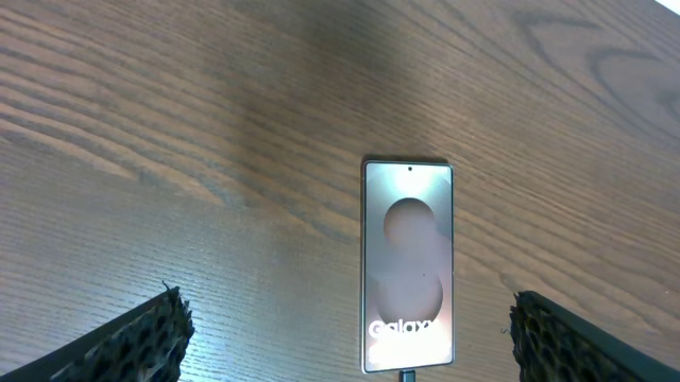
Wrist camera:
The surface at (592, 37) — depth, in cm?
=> About 35 cm from the camera.
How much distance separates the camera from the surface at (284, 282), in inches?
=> Looks like 10 in.
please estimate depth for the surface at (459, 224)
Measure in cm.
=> The camera is 29 cm from the surface at (459, 224).
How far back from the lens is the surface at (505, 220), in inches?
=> Roughly 12 in from the viewpoint.
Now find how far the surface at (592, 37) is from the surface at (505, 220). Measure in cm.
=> Roughly 22 cm in a straight line.
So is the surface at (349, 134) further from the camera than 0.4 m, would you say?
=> no
